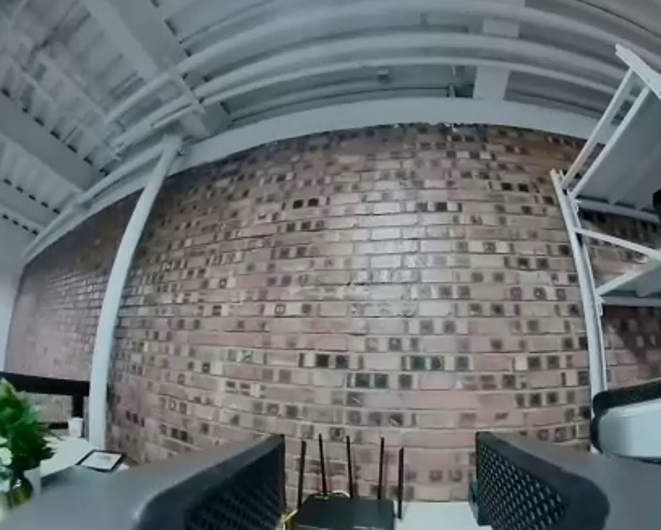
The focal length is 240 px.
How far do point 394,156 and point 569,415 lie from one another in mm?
1245

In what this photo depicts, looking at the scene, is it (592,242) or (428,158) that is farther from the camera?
(428,158)

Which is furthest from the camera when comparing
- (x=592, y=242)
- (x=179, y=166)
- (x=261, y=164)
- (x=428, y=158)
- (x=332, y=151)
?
(x=179, y=166)

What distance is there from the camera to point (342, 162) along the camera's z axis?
45.62 inches

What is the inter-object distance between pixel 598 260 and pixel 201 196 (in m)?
1.95

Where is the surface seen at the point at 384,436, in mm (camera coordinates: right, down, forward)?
(147, 522, 614)

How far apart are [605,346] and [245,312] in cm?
135.7

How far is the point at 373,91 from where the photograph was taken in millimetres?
1601

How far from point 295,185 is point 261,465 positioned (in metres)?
1.21

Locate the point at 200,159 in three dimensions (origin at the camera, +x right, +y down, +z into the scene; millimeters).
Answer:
(-881, -718, 1609)

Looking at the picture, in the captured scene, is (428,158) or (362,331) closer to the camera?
(362,331)

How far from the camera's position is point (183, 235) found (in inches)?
52.00

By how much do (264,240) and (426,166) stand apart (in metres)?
0.77

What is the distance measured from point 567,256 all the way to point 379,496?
3.465 ft

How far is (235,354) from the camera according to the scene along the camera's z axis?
0.91 metres

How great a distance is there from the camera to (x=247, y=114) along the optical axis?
1.87 m

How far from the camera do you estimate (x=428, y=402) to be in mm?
617

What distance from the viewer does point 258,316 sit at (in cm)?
94.1

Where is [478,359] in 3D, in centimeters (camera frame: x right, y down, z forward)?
(45.4, 28.2, 62.3)

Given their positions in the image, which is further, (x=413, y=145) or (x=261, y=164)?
(x=261, y=164)

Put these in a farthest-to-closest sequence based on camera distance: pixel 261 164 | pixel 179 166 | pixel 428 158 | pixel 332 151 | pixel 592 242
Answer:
pixel 179 166 > pixel 261 164 > pixel 332 151 > pixel 428 158 > pixel 592 242

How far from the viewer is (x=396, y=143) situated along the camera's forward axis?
1.12 meters

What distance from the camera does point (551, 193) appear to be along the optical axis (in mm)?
780
